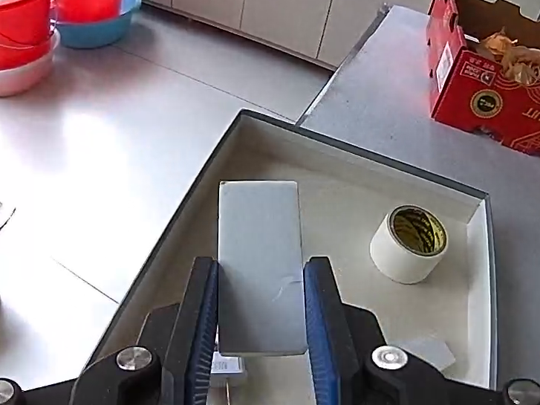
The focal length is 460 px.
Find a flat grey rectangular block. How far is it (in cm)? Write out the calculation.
Pixel: (260, 264)
Opposite edges: (261, 180), (261, 357)
Size in the image = 357 − 180 = 177 px
Real size ≈ 4.9 cm
Depth = focal length × real size ÷ size in the image = 460 × 4.9 ÷ 177 = 12.7 cm
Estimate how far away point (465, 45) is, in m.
0.40
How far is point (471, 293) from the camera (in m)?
0.28
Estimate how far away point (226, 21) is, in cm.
150.4
